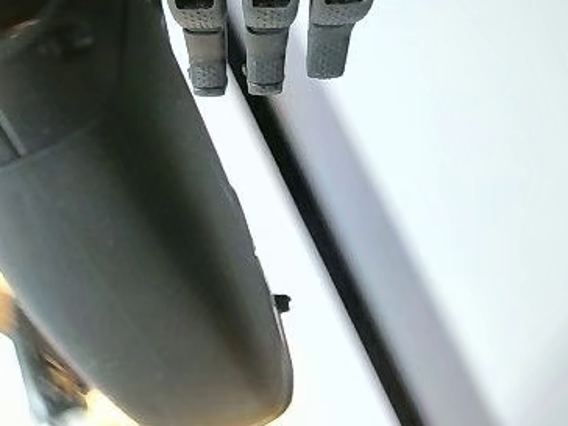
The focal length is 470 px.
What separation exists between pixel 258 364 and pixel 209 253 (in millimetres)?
28

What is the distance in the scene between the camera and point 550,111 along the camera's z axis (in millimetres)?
436

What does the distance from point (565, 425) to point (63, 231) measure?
0.484 metres

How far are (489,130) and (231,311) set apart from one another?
1.289 ft

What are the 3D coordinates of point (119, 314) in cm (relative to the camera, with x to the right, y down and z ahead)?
(-2.4, 1.5, 6.9)

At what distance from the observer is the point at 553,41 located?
43.7 centimetres

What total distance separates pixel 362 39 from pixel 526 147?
0.555 feet

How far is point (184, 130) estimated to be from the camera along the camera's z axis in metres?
0.065

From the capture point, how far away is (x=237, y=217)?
82 millimetres

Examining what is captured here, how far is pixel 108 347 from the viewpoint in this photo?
72mm

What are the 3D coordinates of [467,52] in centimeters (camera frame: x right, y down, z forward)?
(15.2, -13.6, 41.2)

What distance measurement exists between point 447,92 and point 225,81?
29.9 cm

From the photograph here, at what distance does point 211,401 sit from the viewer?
87 millimetres

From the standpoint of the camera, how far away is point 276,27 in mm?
145

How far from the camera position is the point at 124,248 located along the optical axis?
6.2 cm

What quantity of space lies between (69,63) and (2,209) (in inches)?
0.82

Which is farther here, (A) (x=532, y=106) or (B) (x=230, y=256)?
(A) (x=532, y=106)

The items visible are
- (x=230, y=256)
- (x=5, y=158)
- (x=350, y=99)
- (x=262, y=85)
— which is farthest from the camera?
(x=350, y=99)

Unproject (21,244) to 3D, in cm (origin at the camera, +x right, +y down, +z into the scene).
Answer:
(-3.4, 0.4, 5.8)

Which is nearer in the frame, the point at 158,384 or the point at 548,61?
the point at 158,384

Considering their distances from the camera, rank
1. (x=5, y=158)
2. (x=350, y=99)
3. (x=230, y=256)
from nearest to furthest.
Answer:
(x=5, y=158), (x=230, y=256), (x=350, y=99)

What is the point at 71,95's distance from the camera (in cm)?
5.0

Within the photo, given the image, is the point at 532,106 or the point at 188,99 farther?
the point at 532,106
